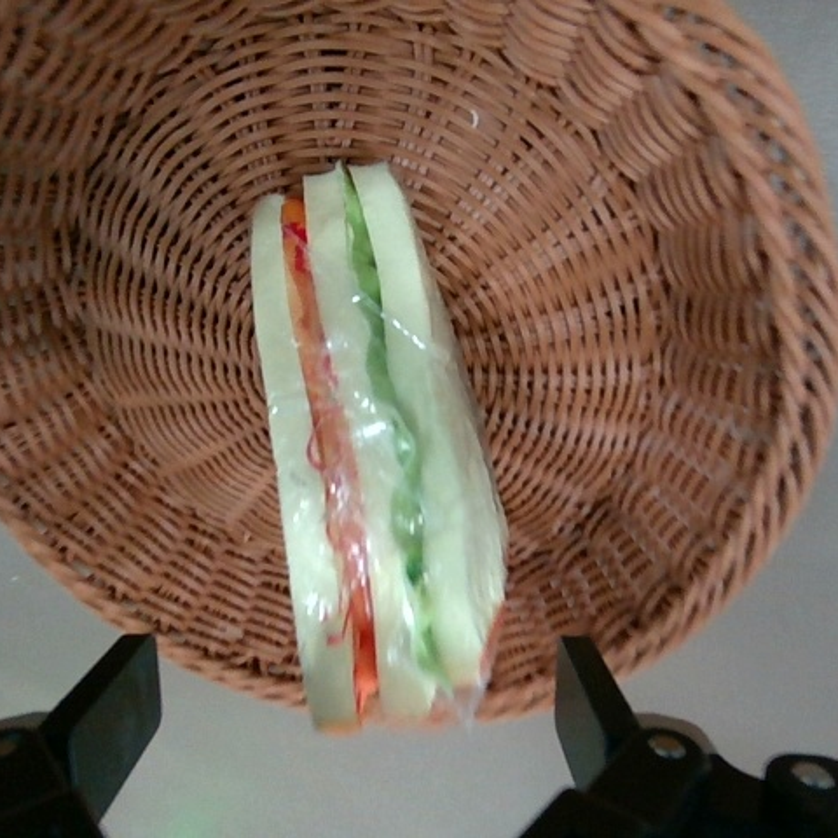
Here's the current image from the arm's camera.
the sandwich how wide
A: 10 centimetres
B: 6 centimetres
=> B
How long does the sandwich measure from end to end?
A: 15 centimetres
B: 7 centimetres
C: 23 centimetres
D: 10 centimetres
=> A
